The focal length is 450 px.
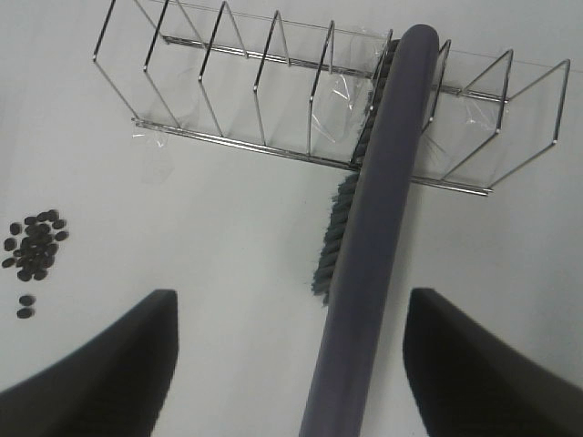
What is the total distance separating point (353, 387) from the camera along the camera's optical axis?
0.236 metres

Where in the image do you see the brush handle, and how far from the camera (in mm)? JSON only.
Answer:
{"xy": [374, 228], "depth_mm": 262}

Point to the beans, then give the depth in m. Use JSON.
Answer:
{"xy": [35, 247], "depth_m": 0.379}

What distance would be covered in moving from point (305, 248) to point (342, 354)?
14.1 cm

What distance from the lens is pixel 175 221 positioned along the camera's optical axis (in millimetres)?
381

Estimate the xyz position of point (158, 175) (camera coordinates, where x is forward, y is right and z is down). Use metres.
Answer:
(0.388, -0.113, -0.023)

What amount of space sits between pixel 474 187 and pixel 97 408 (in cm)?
35.6

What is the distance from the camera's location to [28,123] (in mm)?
398

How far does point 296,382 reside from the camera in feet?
1.172

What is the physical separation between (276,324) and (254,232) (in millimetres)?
76

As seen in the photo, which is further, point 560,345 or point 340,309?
point 560,345

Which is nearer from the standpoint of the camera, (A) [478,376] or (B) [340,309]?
(A) [478,376]

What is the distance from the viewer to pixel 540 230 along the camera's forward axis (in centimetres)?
36.9

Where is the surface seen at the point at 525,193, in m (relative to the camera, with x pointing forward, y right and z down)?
(0.374, 0.190, -0.008)

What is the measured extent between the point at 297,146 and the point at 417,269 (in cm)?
14.2

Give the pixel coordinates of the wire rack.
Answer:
[228, 91]

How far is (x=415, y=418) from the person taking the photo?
1.149 feet

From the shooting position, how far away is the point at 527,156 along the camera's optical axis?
0.380m

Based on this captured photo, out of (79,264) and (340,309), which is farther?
(79,264)

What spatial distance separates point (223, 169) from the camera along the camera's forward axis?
0.387 metres
